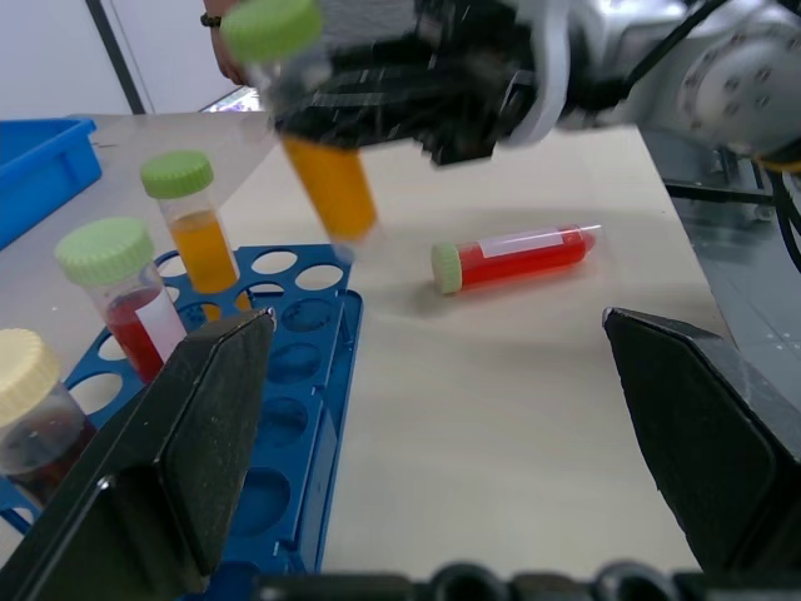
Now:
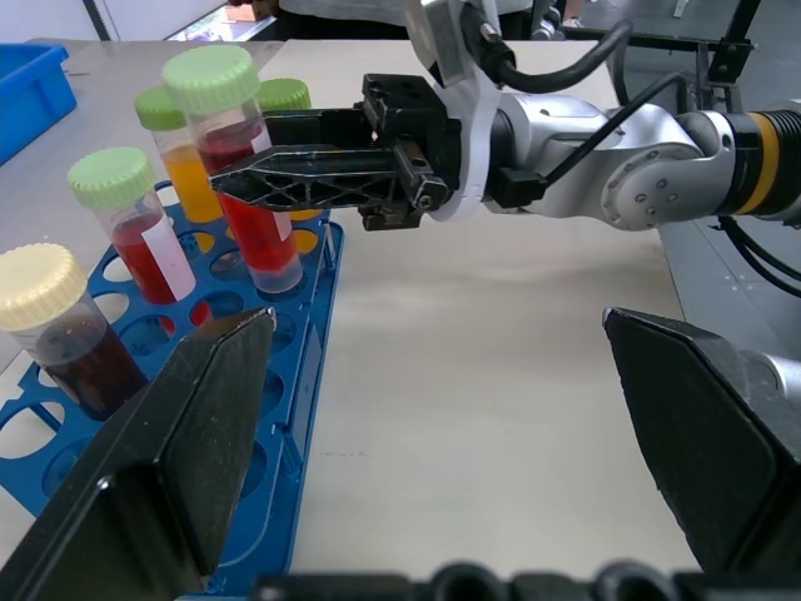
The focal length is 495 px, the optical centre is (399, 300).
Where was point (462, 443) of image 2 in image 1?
[503, 558]
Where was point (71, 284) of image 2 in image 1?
[38, 379]
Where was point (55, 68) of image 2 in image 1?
[83, 140]
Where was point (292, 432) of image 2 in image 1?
[299, 548]
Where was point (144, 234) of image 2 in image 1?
[139, 312]
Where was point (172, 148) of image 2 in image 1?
[180, 216]
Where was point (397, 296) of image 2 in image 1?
[422, 372]
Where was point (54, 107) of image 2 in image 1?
[79, 177]
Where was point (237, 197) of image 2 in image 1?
moved
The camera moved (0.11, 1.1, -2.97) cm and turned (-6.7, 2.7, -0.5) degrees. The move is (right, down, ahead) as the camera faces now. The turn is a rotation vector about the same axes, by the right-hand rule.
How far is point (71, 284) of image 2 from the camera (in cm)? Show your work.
Same point in image 1: (38, 379)
Lens distortion: small
Corrected for the turn = (38, 379) rotated by (6.7, -2.7, 0.5) degrees = (5, 319)
Shift in x = 5 - 71 = -66 px
Pixels from centre = 5 - 399 = -394 px
Depth = (focal length · move right - pixels from centre · move ahead) / shift = (495 · 0.11 - (-394) · (-2.97)) / (-66) = (54.45 - 1170.18) / (-66) = -1115.73 / (-66) = 16.9 cm
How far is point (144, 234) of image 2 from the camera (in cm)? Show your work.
Same point in image 1: (139, 312)
Lens distortion: small
Corrected for the turn = (139, 312) rotated by (6.7, -2.7, 0.5) degrees = (107, 251)
Shift in x = 107 - 144 = -37 px
Pixels from centre = 107 - 399 = -292 px
Depth = (focal length · move right - pixels from centre · move ahead) / shift = (495 · 0.11 - (-292) · (-2.97)) / (-37) = (54.45 - 867.24) / (-37) = -812.79 / (-37) = 22.0 cm
